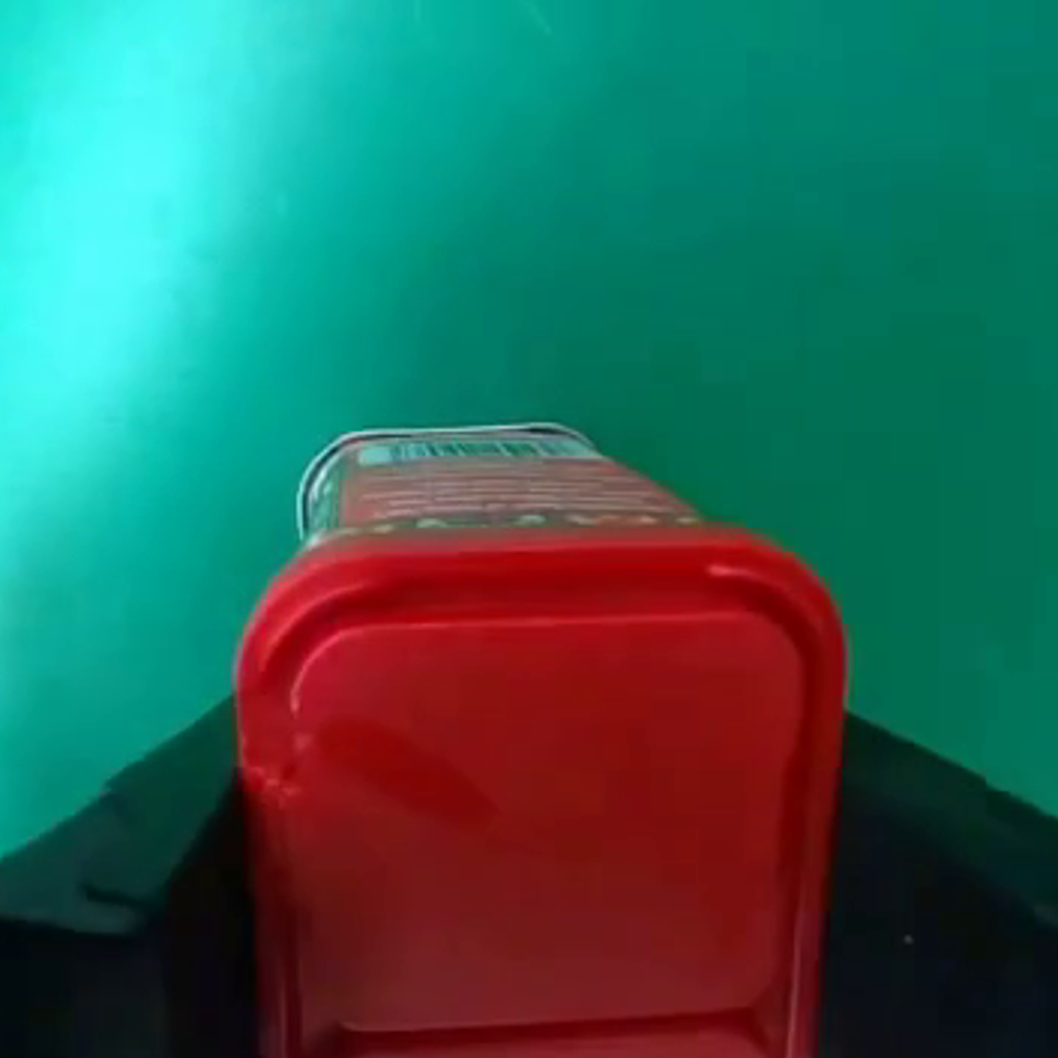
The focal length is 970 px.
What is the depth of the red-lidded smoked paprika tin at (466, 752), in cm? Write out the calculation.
True size ≈ 4.7 cm
Opposite edges: (241, 752), (837, 752)
Apparent size = 837 - 241 = 596 px
Depth = focal length · true size / apparent size = 970 · 4.7 / 596 = 7.6 cm
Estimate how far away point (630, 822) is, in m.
0.08
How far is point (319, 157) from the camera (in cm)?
14.3
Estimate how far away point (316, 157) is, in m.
0.14
